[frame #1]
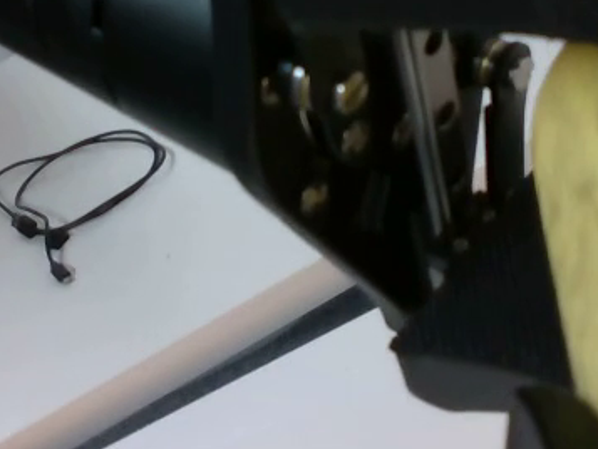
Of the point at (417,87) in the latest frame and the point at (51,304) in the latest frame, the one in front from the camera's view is the point at (417,87) in the latest frame.
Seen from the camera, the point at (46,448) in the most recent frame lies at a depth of 62.3 cm.
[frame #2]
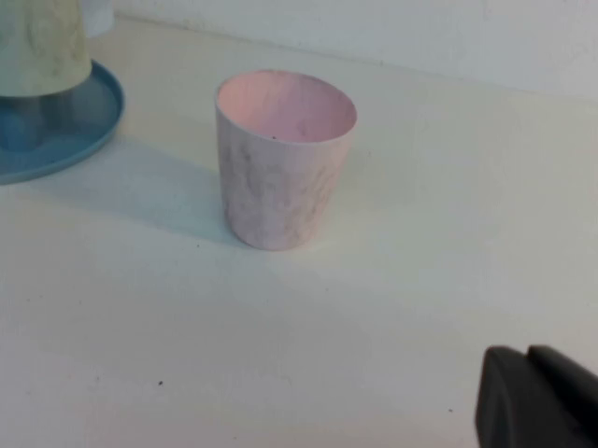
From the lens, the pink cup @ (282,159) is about 29.5 cm away.
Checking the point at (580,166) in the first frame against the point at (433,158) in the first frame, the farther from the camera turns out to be the point at (433,158) in the first frame.
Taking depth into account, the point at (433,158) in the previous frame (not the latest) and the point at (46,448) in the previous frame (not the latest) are 52.0 cm apart.
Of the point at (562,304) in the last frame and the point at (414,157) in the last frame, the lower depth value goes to the point at (562,304) in the last frame.
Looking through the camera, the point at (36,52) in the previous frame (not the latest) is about 16.6 cm away.
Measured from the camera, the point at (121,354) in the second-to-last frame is 62.9 cm away.
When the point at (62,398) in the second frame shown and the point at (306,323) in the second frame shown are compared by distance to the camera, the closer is the point at (62,398) in the second frame shown.
